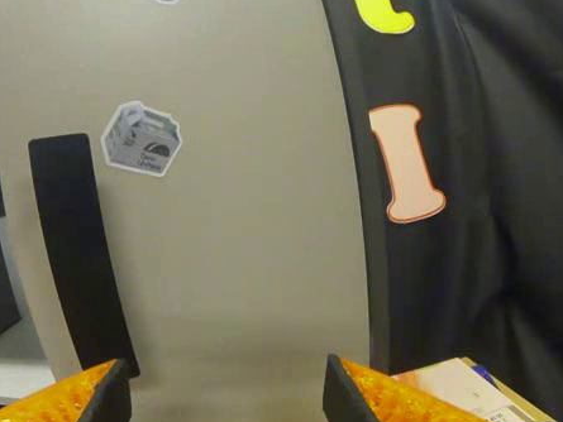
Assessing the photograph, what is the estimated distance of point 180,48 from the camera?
0.288 meters

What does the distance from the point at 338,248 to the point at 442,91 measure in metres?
0.878

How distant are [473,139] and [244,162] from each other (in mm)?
900

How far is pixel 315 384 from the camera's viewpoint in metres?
0.349

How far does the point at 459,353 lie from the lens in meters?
1.005

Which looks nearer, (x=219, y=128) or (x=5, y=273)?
(x=219, y=128)

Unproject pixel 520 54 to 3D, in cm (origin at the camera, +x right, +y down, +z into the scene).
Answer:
(61.6, -42.4, 81.0)

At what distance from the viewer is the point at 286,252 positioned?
327mm

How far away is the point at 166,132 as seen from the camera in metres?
0.293

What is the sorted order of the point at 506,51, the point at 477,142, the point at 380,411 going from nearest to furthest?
1. the point at 380,411
2. the point at 506,51
3. the point at 477,142

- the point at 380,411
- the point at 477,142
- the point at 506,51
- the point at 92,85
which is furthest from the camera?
the point at 477,142

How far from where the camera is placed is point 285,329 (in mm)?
335

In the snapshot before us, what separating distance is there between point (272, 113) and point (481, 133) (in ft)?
2.926

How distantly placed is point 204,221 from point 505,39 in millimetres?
982

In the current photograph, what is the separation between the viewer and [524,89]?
0.833 m

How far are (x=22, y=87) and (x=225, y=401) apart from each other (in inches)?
14.24

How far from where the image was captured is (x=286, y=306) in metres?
0.333

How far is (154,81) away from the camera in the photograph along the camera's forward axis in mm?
287

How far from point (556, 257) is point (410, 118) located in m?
0.541

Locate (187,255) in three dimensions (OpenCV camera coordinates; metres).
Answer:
(-0.073, 0.041, 0.309)

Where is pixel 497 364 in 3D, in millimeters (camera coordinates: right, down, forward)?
(644, 502, 975)

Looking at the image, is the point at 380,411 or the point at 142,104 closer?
the point at 380,411
